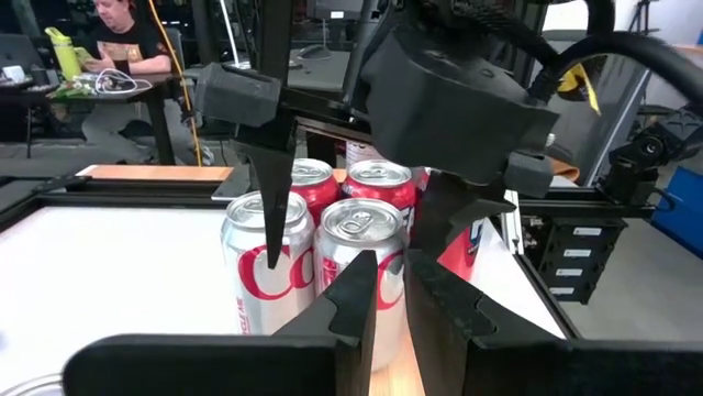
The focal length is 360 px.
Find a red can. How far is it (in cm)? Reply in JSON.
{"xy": [315, 186], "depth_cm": 28.5}
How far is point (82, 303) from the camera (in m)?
0.388
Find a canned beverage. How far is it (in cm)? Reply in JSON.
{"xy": [275, 292], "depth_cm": 23.8}
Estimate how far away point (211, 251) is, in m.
0.477
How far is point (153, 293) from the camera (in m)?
0.405
